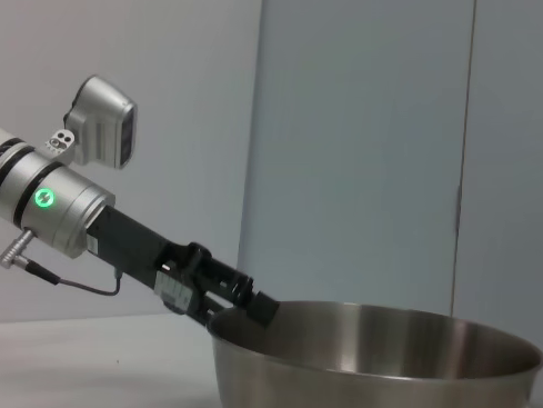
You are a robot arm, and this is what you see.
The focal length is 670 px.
**Tell me the distance between the camera and point x=369, y=341.**
Around 53.9 centimeters.

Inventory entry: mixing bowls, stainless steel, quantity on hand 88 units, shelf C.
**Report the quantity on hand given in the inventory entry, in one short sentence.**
The quantity on hand is 88 units.

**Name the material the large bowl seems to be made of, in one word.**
Metal

**Does point x=17, y=366 lie farther from the camera than point x=436, y=394? Return a boolean.**
True

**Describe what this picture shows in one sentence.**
A silver robot arm with a black gripper and a glowing green ring light reaches down to the rim of a large shiny metal bowl, with pale panels behind it.

**How far away from the viewer does the bowl at x=378, y=384 sit?**
Around 34.3 centimeters.

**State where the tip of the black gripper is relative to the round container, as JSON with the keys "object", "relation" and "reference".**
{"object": "black gripper tip", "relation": "at the rim of", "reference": "round container"}

**Could you estimate how far point x=183, y=11 is from the camera?**
Around 89.5 centimeters.

